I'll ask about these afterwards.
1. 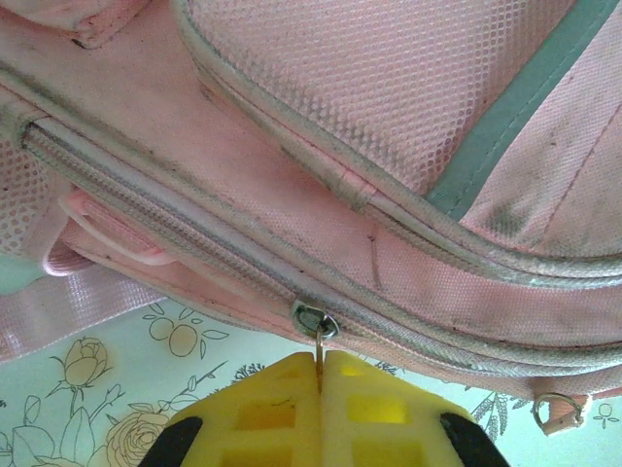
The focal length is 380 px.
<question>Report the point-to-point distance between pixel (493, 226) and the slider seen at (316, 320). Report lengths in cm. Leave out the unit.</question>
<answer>4.5</answer>
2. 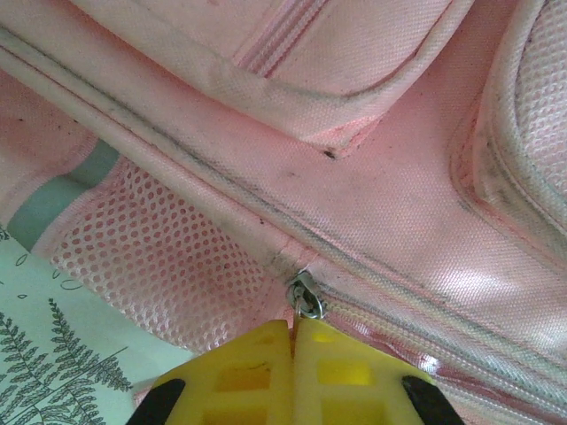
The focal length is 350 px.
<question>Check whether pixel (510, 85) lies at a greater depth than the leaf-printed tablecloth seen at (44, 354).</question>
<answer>no</answer>
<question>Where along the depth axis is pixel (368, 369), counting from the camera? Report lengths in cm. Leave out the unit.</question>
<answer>6.9</answer>
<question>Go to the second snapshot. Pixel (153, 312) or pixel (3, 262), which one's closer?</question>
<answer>pixel (153, 312)</answer>
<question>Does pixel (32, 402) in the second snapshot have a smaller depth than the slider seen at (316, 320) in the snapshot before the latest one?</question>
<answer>no</answer>
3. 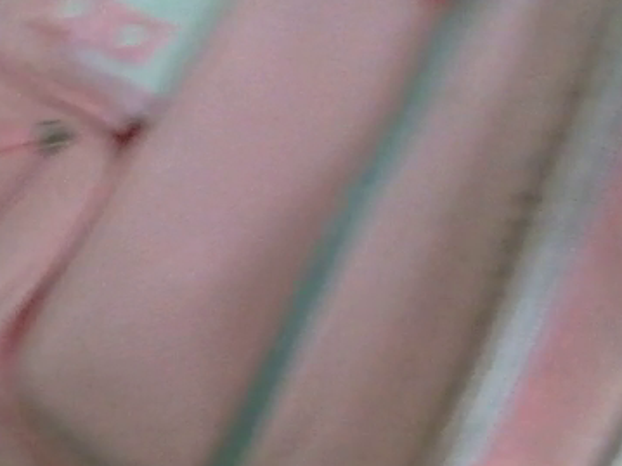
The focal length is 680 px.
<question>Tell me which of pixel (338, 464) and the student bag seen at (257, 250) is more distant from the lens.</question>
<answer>student bag seen at (257, 250)</answer>
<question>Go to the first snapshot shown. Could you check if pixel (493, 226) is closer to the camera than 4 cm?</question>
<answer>no</answer>
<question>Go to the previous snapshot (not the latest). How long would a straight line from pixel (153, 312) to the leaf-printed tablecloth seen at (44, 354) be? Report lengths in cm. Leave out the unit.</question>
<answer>6.1</answer>
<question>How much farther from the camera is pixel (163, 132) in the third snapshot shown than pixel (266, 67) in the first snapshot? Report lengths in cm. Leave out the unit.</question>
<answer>15.8</answer>
